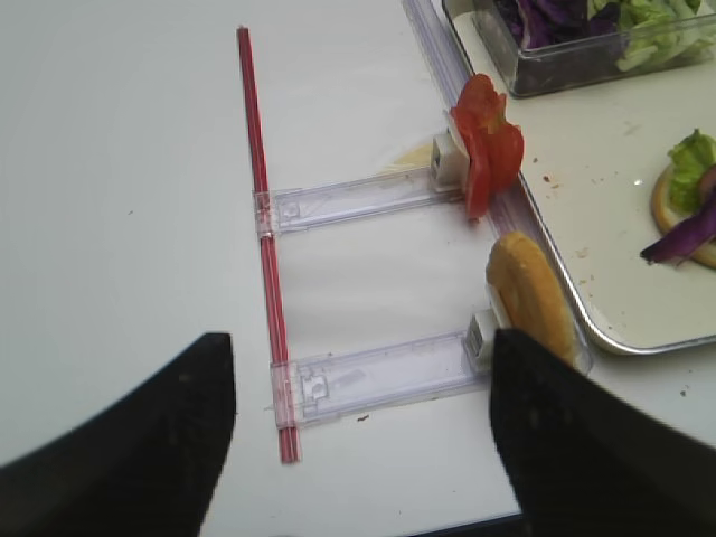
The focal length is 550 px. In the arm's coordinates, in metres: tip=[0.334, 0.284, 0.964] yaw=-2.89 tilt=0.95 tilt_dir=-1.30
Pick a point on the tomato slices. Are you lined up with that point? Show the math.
Tomato slices: at (487, 151)
Spot straight below the gripper: (369, 508)
Offset right in the image ≈ 0.083 m
Offset up in the image ≈ 0.211 m
Image right, in the arm's axes = (cos(yaw), sin(yaw)) = (cos(-2.89), sin(-2.89)) = (-0.969, -0.249)
Image up, in the arm's axes = (-sin(yaw), cos(yaw)) = (0.249, -0.969)
Move = offset right × image right + offset up × image up = 0.083 × (-0.969, -0.249) + 0.211 × (0.249, -0.969) = (-0.028, -0.225) m
New position = tip + move = (0.334, 0.284) + (-0.028, -0.225) = (0.306, 0.059) m
Distance to move = √((-0.028)² + (-0.225)²) = 0.227 m
Lined up (within 0.02 m)? 0.227 ≥ 0.02, so no
